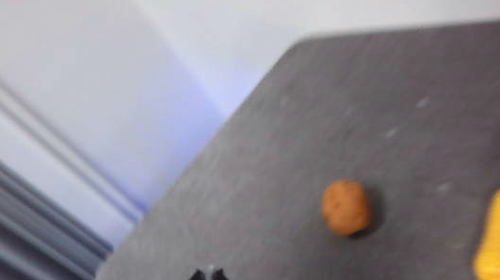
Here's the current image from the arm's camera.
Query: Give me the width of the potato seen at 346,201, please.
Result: 6.4 cm.
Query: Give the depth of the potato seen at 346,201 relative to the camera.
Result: 56.6 cm.
